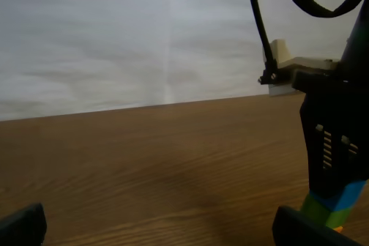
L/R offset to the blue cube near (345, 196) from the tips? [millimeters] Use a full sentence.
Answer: The left/right displacement of the blue cube near (345, 196) relative to the tool tip is 147 millimeters to the right.
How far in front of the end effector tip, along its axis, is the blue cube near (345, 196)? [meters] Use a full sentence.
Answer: The forward offset of the blue cube near (345, 196) from the gripper's fingertips along the gripper's pointing direction is 0.086 meters.
